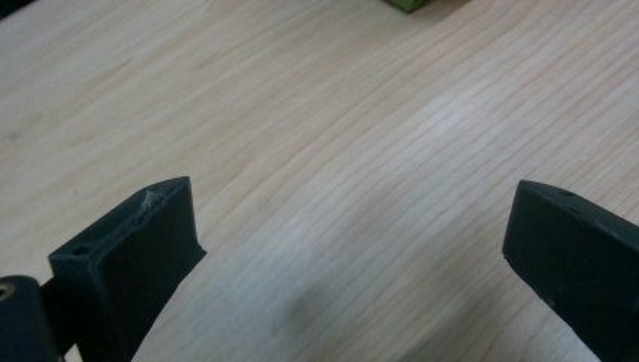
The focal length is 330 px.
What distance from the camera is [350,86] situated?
0.169m

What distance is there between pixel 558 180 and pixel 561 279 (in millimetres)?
63

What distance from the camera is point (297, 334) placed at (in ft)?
0.381

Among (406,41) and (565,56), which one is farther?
(406,41)

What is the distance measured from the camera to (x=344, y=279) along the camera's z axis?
12.2 centimetres

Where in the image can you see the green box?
(410, 5)

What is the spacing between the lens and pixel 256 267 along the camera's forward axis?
13.2 cm

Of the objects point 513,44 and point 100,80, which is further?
point 100,80

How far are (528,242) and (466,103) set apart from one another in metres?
0.084

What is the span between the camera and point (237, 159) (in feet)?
0.535

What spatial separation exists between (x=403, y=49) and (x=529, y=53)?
59 mm

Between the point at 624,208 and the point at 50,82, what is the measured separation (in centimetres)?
34.5

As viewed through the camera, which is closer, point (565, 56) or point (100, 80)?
point (565, 56)

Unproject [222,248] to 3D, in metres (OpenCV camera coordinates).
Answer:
(-0.042, 0.029, 0.140)

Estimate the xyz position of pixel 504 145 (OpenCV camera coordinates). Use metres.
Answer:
(0.075, -0.015, 0.133)

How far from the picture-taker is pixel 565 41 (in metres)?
0.151

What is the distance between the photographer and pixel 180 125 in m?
0.185

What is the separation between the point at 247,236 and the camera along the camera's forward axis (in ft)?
0.460
